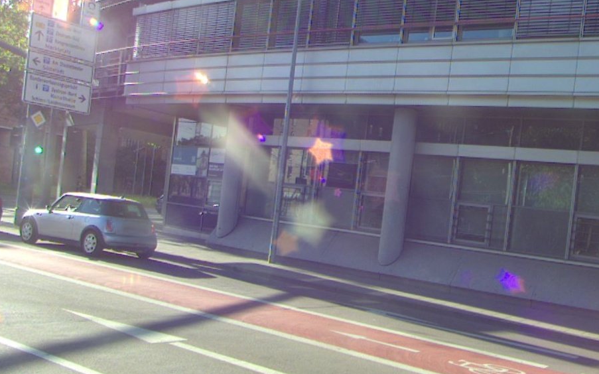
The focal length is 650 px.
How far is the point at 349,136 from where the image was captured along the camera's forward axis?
1869 centimetres

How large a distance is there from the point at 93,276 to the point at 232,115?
9097 mm

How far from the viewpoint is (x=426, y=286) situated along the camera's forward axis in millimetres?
15671

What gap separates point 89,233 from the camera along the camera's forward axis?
1589 centimetres

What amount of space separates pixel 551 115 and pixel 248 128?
31.2 feet

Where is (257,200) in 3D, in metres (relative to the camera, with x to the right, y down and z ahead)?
(-1.31, 0.44, 21.33)

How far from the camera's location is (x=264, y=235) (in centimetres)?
1971

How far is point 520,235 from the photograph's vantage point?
1528cm

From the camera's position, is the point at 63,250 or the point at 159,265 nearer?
the point at 159,265

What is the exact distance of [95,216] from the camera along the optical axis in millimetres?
15858

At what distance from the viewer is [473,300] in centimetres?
1426

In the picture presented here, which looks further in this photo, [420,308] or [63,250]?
[63,250]

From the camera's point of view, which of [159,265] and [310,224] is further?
[310,224]

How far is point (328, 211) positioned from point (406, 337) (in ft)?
31.5

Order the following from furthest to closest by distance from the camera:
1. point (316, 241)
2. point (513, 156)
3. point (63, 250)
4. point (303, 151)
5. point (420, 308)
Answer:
point (303, 151) > point (316, 241) > point (63, 250) > point (513, 156) > point (420, 308)

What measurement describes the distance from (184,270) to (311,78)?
6.15 m

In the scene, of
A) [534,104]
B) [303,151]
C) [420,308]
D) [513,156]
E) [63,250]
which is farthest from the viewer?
[303,151]

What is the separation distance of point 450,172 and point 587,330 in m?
6.24

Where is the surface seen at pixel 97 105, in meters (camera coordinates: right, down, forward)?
(-8.19, -3.18, 28.50)

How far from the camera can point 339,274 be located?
16.8 metres

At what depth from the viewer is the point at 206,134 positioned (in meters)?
24.3

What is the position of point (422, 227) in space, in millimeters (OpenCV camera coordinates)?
(3260, 1036, 17027)

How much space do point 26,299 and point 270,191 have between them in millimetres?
11799
